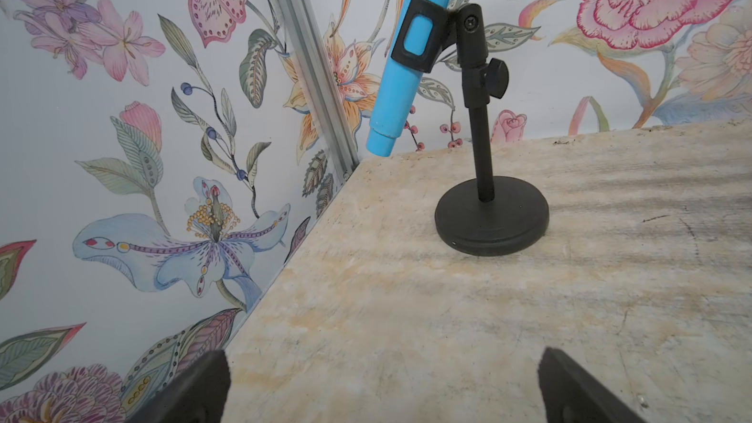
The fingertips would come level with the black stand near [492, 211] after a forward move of 21.2 cm.
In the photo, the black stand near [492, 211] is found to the right of the gripper.
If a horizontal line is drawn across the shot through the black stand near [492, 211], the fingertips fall below it.
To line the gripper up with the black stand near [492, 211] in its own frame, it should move 10.7 cm right and 7.6 cm down.
